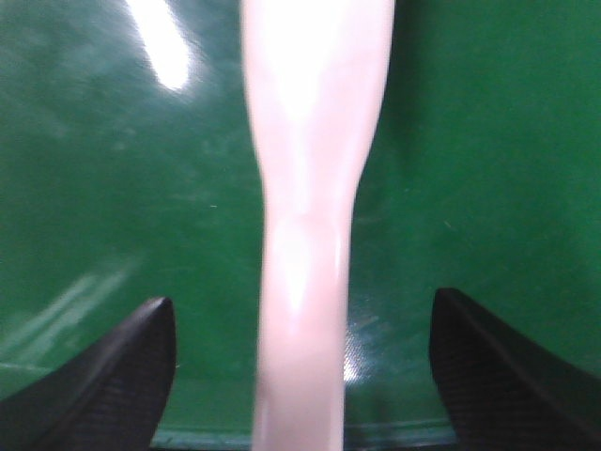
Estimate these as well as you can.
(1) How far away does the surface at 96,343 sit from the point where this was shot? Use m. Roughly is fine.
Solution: 0.09 meters
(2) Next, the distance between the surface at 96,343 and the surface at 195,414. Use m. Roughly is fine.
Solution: 0.14 meters
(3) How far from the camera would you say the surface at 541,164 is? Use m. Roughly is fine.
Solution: 0.19 meters
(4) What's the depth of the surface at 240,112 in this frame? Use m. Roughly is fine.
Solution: 0.18 meters
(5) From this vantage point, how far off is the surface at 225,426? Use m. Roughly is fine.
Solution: 0.22 meters
